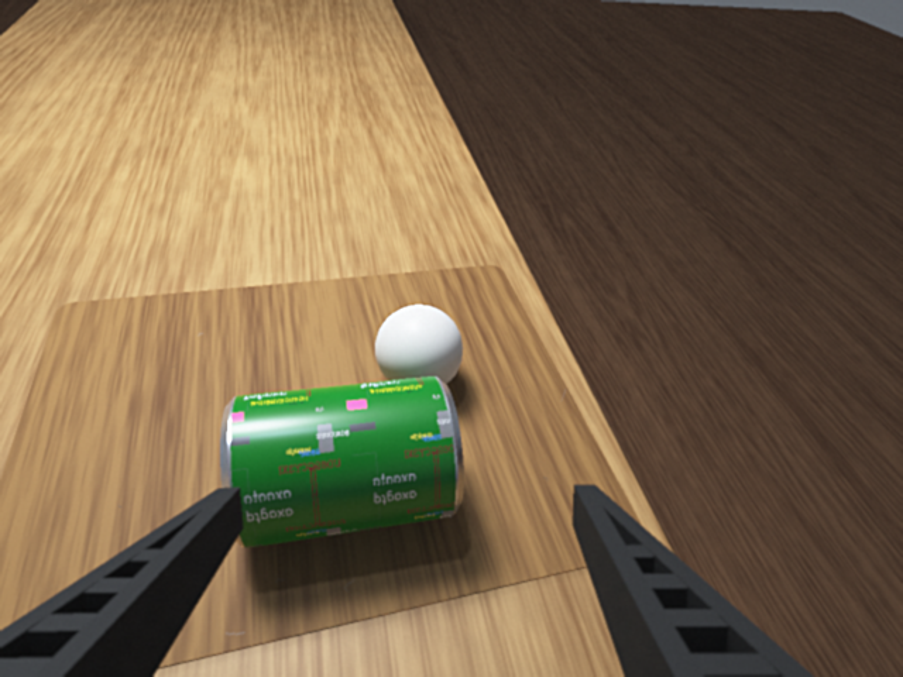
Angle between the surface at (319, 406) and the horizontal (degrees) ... 7
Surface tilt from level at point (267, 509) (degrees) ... 66
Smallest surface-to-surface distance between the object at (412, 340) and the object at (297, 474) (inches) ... 0.7
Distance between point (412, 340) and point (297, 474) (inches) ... 4.6
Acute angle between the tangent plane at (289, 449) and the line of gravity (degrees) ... 65
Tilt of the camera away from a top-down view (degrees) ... 47
